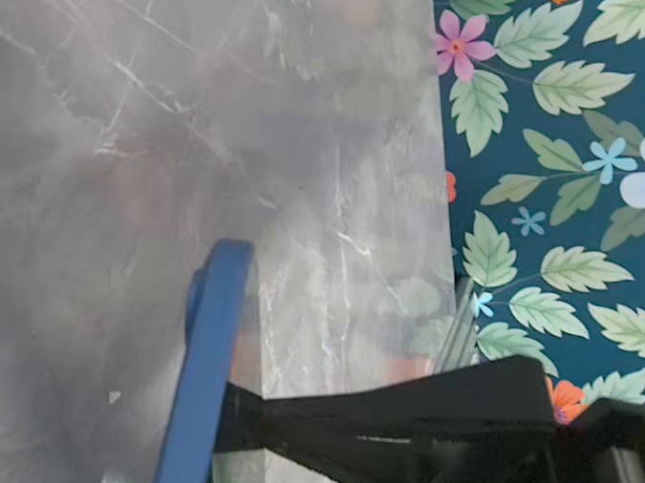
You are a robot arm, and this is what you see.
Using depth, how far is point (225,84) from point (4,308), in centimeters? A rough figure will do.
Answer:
Around 14 cm.
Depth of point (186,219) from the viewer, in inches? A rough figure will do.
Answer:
9 in, roughly.
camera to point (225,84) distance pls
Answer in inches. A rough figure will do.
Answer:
Roughly 10 in.
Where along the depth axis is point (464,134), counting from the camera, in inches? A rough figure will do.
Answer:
The camera is 26 in from point (464,134).
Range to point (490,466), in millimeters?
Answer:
It's 193 mm away.
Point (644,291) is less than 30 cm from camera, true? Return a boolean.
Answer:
false
